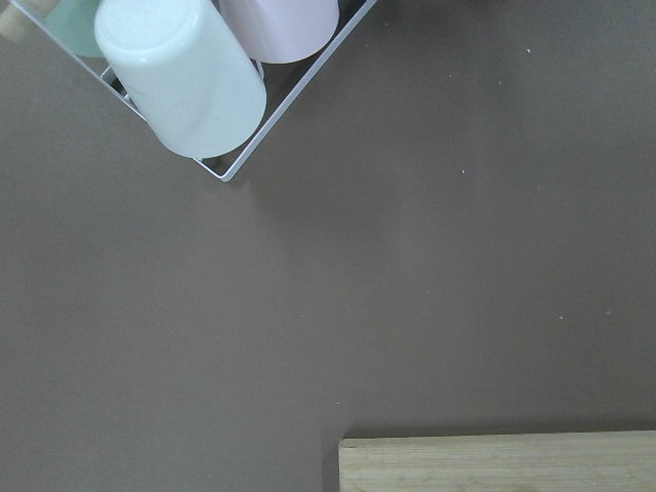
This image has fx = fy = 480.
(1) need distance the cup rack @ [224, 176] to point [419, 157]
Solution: about 0.156 metres
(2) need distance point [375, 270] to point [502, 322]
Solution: about 0.105 metres
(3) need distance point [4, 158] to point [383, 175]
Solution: about 0.317 metres
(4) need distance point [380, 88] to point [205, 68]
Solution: about 0.182 metres
